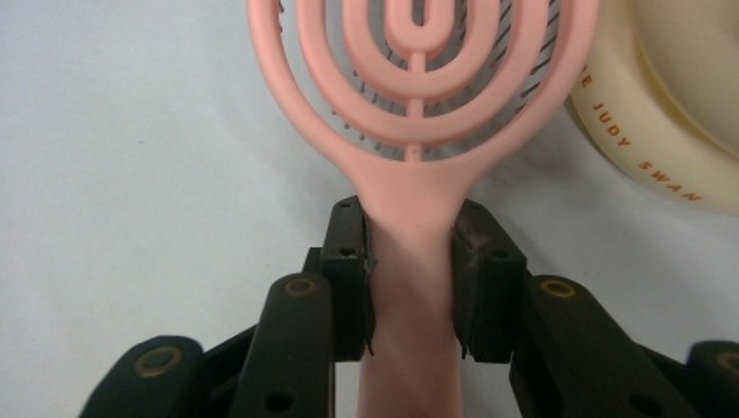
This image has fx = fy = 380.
farther item, the spot at pixel <633, 317> vs the spot at pixel <534, 291> ... the spot at pixel <633, 317>
camera range to the spot at pixel <145, 112> ... 5 inches
the spot at pixel <229, 28> camera distance ... 5 inches
distance from camera to the spot at pixel <583, 131> ... 5 inches
further back: the spot at pixel <323, 350> or the spot at pixel <711, 223> ... the spot at pixel <711, 223>
